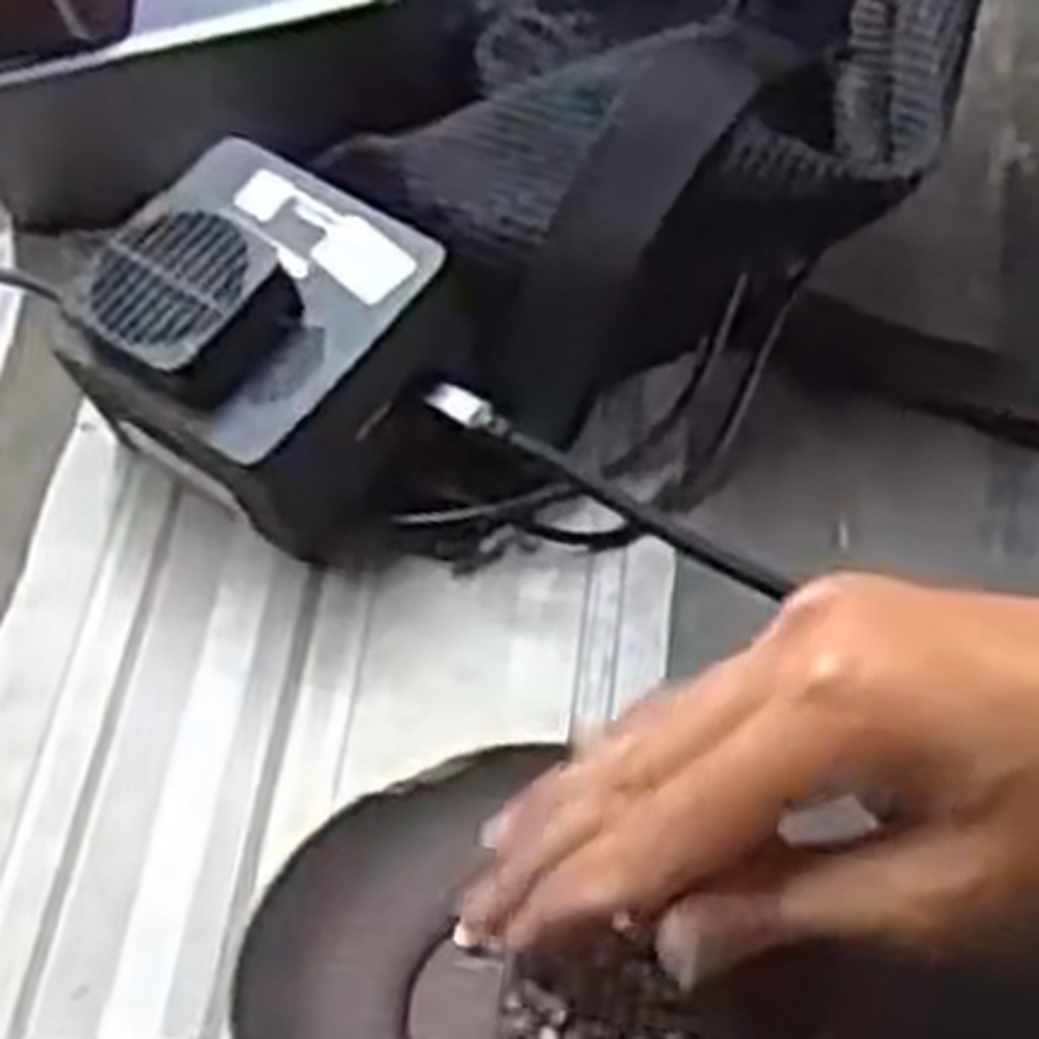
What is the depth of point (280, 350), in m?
0.438
